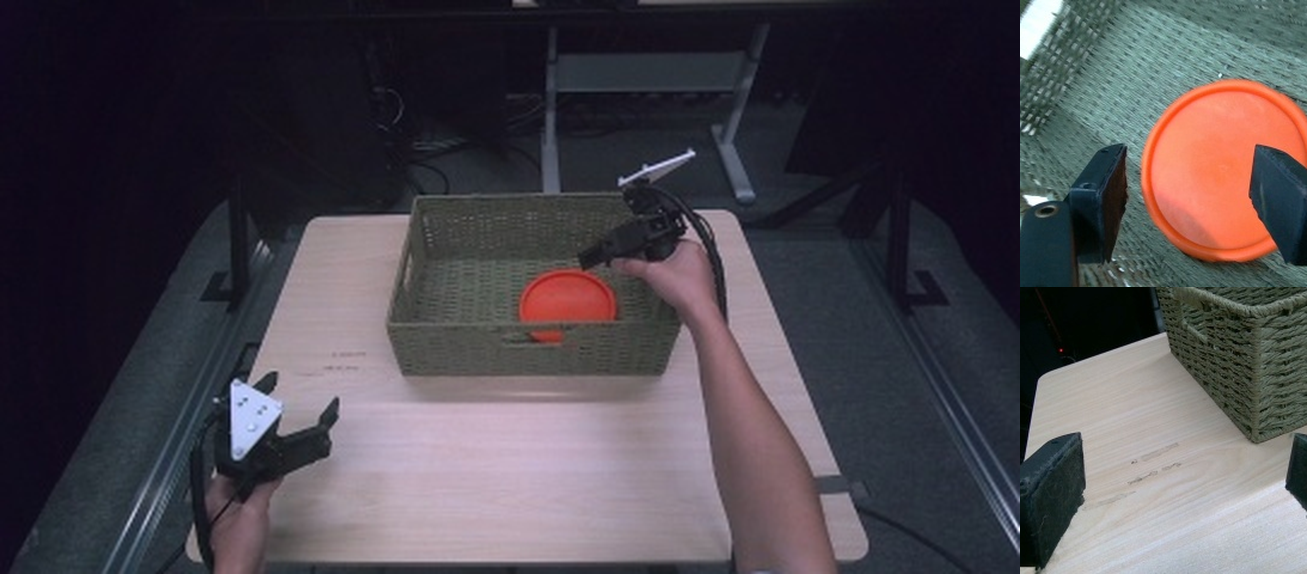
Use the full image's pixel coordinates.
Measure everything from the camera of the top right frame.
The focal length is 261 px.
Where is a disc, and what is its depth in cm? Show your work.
Location: (1227, 167)
Endpoints: (1177, 246), (1276, 91)
Apparent size = √((1276 − 1177)² + (246 − 91)²) = 184 px
Actual size ≈ 14.8 cm
Distance = focal length × actual size ÷ apparent size = 261 × 14.8 ÷ 184 = 21.0 cm
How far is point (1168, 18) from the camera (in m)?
0.305
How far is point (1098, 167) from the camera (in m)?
0.081
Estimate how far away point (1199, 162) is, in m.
0.225
